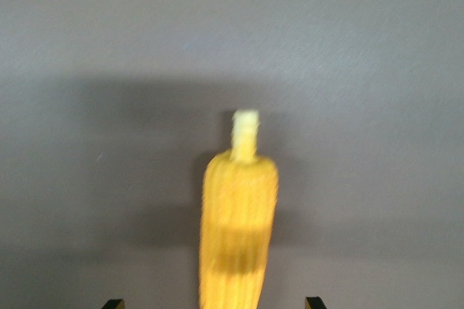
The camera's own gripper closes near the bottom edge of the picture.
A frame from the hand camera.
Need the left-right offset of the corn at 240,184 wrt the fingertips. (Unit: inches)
right: 0.5 inches
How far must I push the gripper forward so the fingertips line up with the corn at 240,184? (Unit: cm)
around 2.7 centimeters
